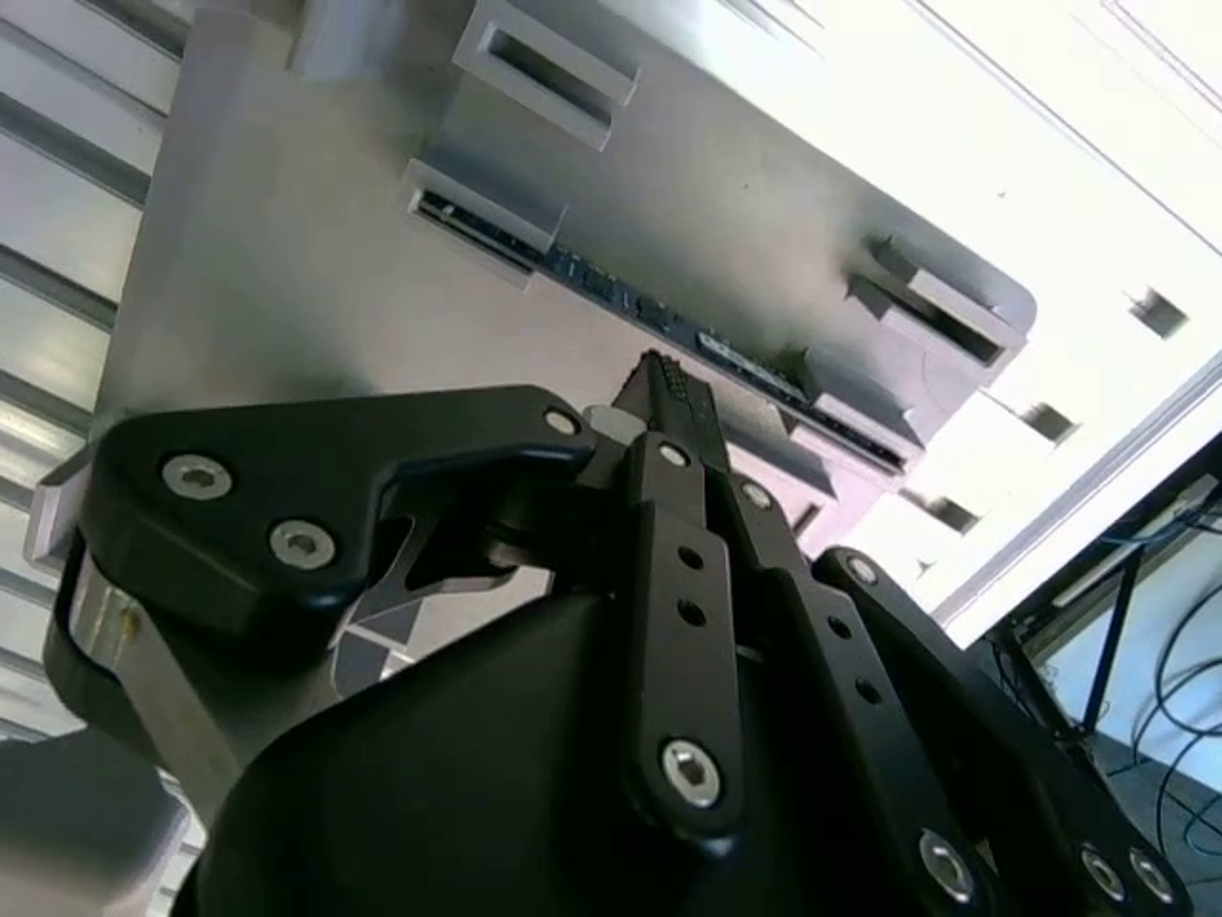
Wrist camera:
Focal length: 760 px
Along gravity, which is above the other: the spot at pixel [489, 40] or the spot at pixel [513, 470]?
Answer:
spot at pixel [513, 470]
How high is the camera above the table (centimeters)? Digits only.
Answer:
19.6
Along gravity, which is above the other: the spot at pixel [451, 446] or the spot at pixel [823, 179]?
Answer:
spot at pixel [451, 446]
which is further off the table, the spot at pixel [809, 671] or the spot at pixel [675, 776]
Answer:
spot at pixel [675, 776]
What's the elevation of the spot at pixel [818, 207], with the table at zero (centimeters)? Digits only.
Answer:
0.0
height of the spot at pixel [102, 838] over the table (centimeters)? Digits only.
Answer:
13.5
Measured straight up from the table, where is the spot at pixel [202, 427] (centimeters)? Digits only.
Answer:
12.3
